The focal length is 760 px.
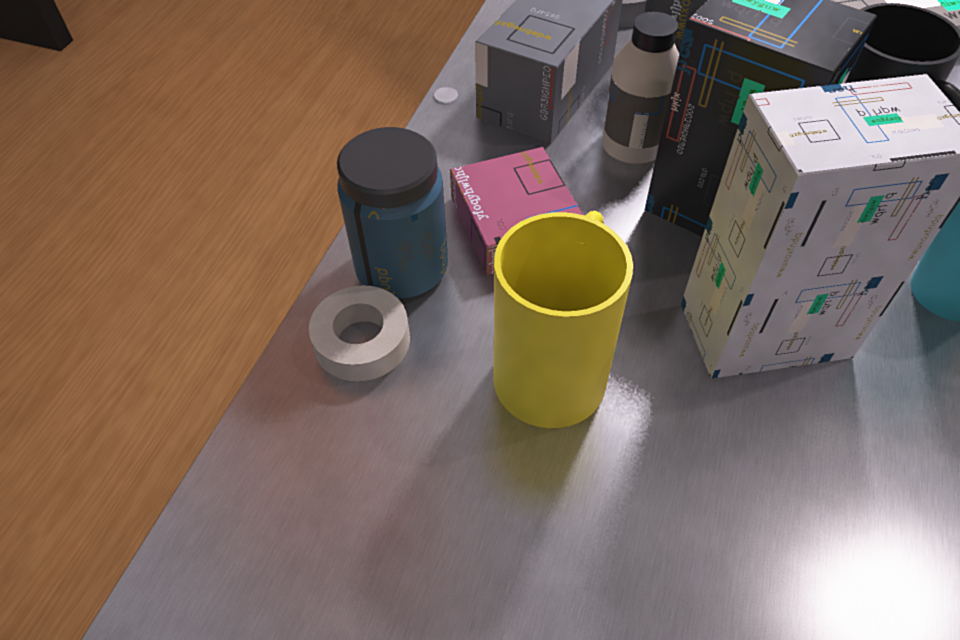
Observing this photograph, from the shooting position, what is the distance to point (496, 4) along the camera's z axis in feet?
2.395

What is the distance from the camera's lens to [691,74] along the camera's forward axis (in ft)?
1.508

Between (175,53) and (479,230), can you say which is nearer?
(479,230)

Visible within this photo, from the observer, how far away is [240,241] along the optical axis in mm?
1580

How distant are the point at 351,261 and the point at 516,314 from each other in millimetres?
193

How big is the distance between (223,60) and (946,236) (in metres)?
1.886

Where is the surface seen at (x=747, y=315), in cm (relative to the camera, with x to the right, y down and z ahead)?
(14.8, -0.2, 42.0)

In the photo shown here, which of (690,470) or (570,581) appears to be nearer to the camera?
(570,581)

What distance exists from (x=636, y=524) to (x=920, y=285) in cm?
26.0

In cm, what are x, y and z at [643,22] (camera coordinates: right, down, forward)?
(11.3, -20.6, 52.4)

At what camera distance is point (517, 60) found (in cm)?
56.3

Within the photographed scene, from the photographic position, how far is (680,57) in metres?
0.457

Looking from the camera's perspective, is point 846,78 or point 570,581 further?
point 846,78

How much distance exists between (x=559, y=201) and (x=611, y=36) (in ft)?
0.650

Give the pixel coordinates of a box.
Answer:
(820,220)

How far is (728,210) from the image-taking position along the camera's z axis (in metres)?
0.413

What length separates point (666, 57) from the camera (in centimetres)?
52.8

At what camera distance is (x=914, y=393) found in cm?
46.3
